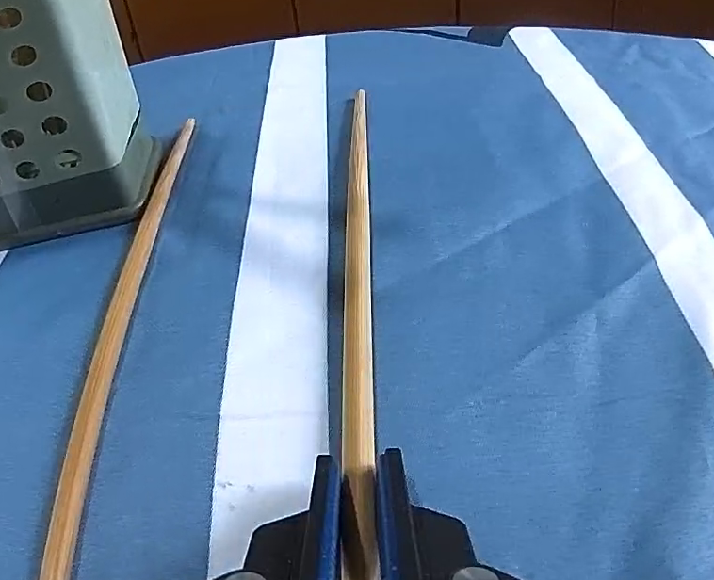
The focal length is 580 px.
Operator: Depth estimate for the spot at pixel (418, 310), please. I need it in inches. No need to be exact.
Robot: ~6 inches
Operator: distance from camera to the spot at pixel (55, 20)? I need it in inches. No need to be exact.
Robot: ~6 inches
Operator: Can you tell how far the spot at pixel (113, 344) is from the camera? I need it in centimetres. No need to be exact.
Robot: ~16 centimetres
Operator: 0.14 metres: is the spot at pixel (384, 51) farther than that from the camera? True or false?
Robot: True
